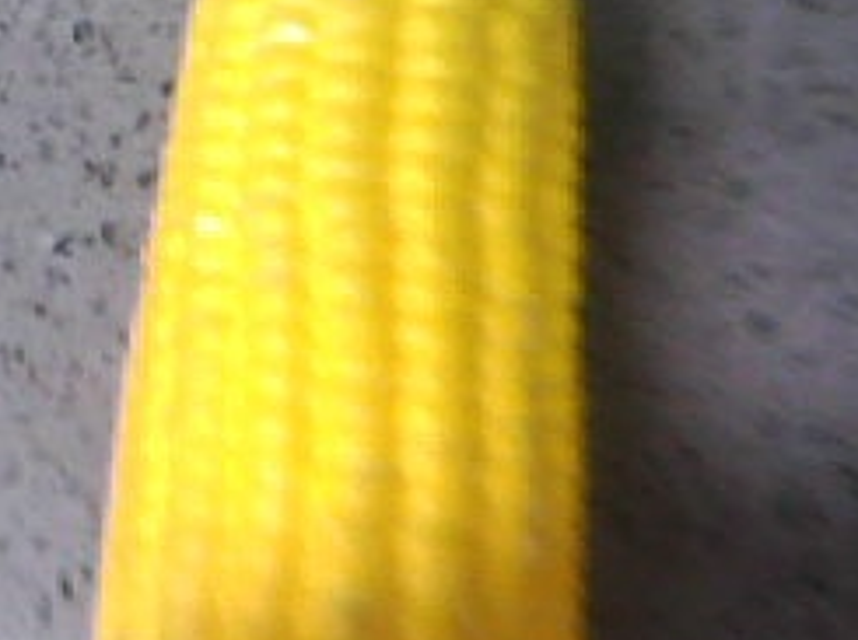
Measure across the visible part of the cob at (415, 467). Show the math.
True size ≈ 4.5 cm
Opposite edges: (117, 454), (583, 475)
Size in the image = √((583 − 117)² + (475 − 454)²) = 466 px
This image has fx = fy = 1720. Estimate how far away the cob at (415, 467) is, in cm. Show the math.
Depth = focal length × true size / size in the image = 1720 × 4.5 / 466 = 16.6 cm
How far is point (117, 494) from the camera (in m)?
0.17
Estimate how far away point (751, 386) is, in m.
0.19
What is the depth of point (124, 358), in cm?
20.6
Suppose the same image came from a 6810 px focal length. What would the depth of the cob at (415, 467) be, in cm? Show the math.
Depth = focal length × true size / size in the image = 6810 × 4.5 / 466 = 65.8 cm
